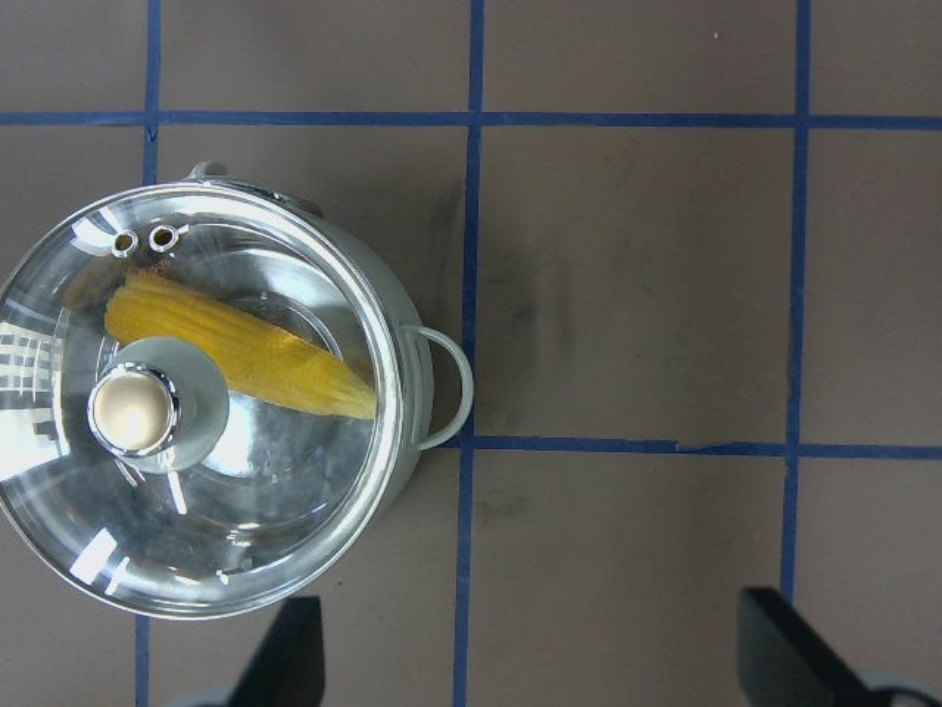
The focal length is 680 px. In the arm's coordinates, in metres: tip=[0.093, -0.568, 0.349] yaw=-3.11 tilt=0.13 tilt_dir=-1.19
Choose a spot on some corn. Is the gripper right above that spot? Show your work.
Corn: pixel (270, 364)
Spot straight below the gripper: (514, 447)
Gap right in the picture ≈ -0.148 m
Gap up in the picture ≈ 0.062 m
Picture right, in the arm's axes = (cos(yaw), sin(yaw)) = (cos(-3.11), sin(-3.11)) = (-1.000, -0.032)
Picture up, in the arm's axes = (-sin(yaw), cos(yaw)) = (0.032, -1.000)
Move = gap right × picture right + gap up × picture up = -0.148 × (-1.000, -0.032) + 0.062 × (0.032, -1.000) = (0.150, -0.057) m
Target = tip + move = (0.093, -0.568) + (0.150, -0.057) = (0.243, -0.625) m
Distance to move = √(0.150² + (-0.057)²) = 0.160 m
Lined up (within 0.02 m)? 0.160 ≥ 0.02, so no
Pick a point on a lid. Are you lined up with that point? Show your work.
Lid: pixel (200, 401)
Spot straight below the gripper: (514, 447)
Gap right in the picture ≈ -0.154 m
Gap up in the picture ≈ 0.043 m
Picture right, in the arm's axes = (cos(yaw), sin(yaw)) = (cos(-3.11), sin(-3.11)) = (-1.000, -0.032)
Picture up, in the arm's axes = (-sin(yaw), cos(yaw)) = (0.032, -1.000)
Move = gap right × picture right + gap up × picture up = -0.154 × (-1.000, -0.032) + 0.043 × (0.032, -1.000) = (0.155, -0.038) m
Target = tip + move = (0.093, -0.568) + (0.155, -0.038) = (0.248, -0.606) m
Distance to move = √(0.155² + (-0.038)²) = 0.160 m
Lined up (within 0.02 m)? 0.160 ≥ 0.02, so no
